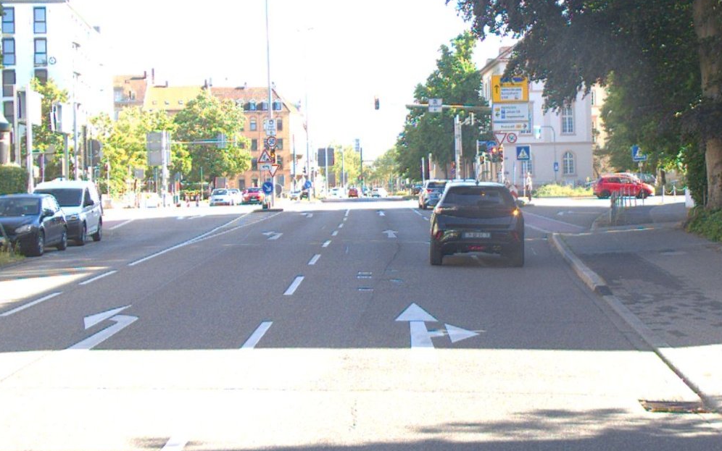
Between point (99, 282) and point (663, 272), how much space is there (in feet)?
29.5

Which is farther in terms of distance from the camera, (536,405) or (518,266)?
(518,266)

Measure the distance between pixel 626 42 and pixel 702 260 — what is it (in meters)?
11.0

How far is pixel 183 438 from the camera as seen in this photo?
731 cm

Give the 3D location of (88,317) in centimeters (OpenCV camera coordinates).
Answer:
(-324, 104, 1409)

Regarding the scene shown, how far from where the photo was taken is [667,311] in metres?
13.8

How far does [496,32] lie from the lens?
103 ft

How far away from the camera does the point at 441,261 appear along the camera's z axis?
21293 mm

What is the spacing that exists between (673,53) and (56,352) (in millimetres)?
22251

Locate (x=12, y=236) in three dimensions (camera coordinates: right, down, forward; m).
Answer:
(-8.28, 0.24, 28.17)

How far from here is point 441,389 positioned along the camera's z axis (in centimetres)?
900

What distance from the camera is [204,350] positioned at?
11.1 metres

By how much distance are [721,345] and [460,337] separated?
254 cm

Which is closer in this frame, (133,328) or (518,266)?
(133,328)

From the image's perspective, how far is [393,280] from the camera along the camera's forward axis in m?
18.3

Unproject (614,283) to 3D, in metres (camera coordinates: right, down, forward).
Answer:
(3.72, 0.81, 17.09)

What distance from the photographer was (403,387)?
9003 mm

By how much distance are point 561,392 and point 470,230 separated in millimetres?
12201

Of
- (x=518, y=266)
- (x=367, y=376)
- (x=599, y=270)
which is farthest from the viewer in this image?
(x=518, y=266)

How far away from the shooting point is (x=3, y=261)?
25962 millimetres

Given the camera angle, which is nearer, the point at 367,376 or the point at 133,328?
the point at 367,376

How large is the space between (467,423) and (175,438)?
1.90 m

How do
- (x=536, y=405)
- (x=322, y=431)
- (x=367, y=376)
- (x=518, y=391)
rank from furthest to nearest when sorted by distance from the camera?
(x=367, y=376), (x=518, y=391), (x=536, y=405), (x=322, y=431)
